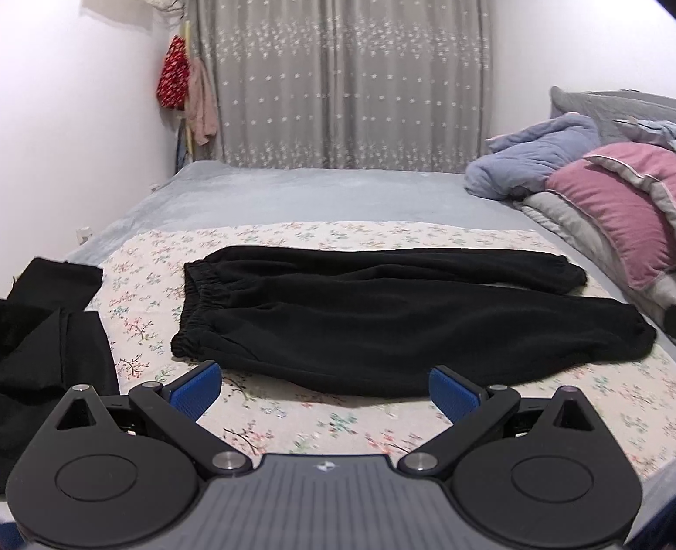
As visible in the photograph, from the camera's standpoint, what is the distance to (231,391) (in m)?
0.318

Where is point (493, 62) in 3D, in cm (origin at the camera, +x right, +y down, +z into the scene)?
(122.8, -167.4, 190.0)

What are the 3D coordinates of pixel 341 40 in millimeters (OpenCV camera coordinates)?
(42, -1711, 1895)

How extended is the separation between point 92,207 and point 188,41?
4.992ft

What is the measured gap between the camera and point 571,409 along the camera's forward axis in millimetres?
74

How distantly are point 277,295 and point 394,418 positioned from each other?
10.86 inches

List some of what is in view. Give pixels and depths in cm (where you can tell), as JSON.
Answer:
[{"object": "grey curtain", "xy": [345, 80], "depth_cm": 205.2}, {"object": "elastic waistband", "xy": [195, 298], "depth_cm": 47.7}, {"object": "blue blanket", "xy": [531, 154], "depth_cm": 110.2}, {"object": "grey bed", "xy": [318, 194], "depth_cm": 112.5}, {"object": "pink pillow", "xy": [619, 202]}, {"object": "black pants", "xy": [379, 315]}]

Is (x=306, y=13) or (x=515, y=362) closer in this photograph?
(x=515, y=362)

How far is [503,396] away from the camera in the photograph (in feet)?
0.277

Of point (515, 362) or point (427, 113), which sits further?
point (427, 113)

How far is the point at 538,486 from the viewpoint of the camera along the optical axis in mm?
43

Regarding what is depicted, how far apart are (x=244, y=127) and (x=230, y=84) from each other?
14.74 inches

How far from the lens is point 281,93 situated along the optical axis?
2.097m

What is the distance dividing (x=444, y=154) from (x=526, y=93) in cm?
88.4

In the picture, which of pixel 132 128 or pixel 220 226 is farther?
pixel 132 128

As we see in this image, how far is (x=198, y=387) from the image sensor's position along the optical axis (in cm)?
11.2

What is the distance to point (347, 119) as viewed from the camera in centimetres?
218.6

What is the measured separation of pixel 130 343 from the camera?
15.07 inches
